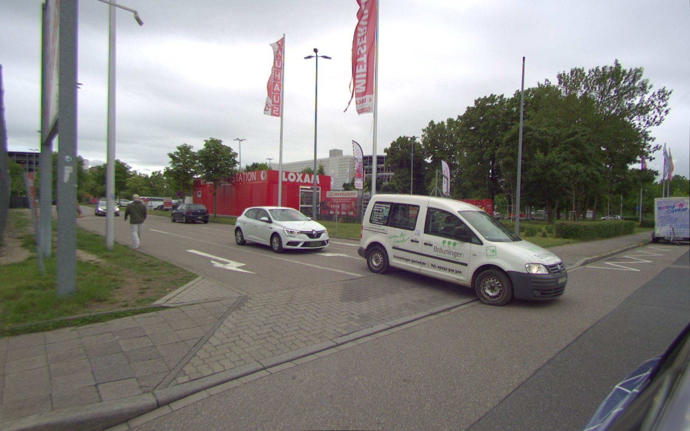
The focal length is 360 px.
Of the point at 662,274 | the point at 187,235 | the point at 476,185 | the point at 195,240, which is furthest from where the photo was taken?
the point at 476,185

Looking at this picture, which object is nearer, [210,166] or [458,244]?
[458,244]

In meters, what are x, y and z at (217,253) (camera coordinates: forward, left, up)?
(11.21, 3.86, -1.28)

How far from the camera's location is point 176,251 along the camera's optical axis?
11.8 metres

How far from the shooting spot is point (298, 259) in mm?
10263

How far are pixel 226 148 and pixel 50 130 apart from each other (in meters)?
22.9

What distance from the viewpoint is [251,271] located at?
8.24 meters

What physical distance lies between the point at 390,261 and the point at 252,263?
371 centimetres

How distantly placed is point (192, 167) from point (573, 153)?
38.1 meters

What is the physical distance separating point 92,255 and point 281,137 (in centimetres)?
1472

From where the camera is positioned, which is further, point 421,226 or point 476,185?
point 476,185

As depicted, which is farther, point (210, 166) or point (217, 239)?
point (210, 166)

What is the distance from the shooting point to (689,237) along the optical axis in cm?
1916

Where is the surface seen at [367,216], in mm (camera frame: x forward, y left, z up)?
(8547, -651, -104)

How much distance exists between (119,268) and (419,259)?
21.0 ft

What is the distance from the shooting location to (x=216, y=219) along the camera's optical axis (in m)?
29.8

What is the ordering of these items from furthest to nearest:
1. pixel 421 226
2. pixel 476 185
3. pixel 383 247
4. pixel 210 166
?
pixel 476 185, pixel 210 166, pixel 383 247, pixel 421 226

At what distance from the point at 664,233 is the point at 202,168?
31356 millimetres

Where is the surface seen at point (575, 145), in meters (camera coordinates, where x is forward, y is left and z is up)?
(36.75, -24.20, 6.56)

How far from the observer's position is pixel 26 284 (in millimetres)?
5440

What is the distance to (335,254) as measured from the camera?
1128 centimetres

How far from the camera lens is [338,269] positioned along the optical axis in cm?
858

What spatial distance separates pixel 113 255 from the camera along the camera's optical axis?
9068 mm
